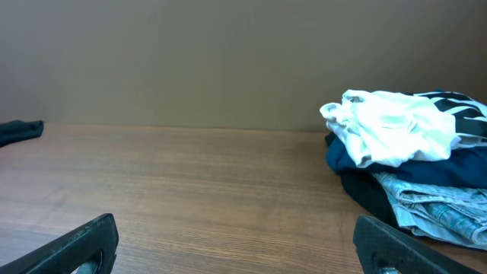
I need the approach-axis distance from the fingertips to the black garment at (362, 186). Still 9.3 inches.
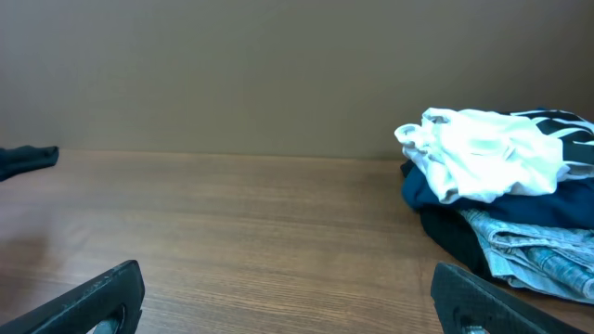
I need the approach-axis distance from the fingertips to the black garment at (446, 226). Still 9.2 inches.
